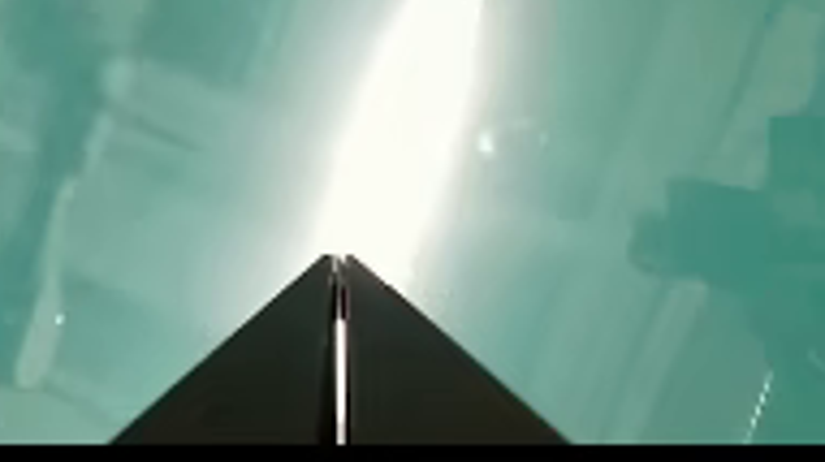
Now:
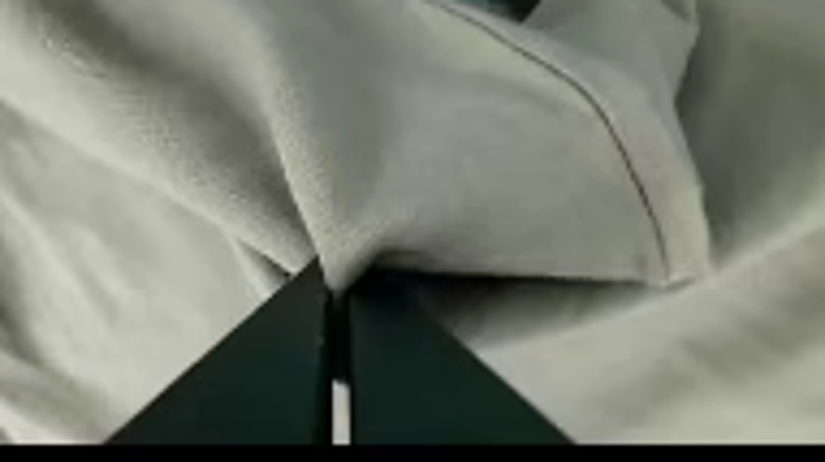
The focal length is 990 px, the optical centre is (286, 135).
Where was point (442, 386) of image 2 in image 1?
on the gripper
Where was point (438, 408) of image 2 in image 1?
on the gripper
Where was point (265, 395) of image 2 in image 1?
on the gripper
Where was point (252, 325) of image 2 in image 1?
on the gripper
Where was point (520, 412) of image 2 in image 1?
on the gripper
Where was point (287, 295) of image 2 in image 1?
on the gripper
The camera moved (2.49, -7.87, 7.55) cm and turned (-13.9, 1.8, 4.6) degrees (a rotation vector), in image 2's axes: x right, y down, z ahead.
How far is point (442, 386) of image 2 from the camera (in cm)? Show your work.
Match in image 1: it moves with the camera, so can't triangulate
Depth by eye ≈ 11.8 cm
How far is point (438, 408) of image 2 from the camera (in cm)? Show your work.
Match in image 1: it moves with the camera, so can't triangulate
Depth by eye ≈ 11.3 cm
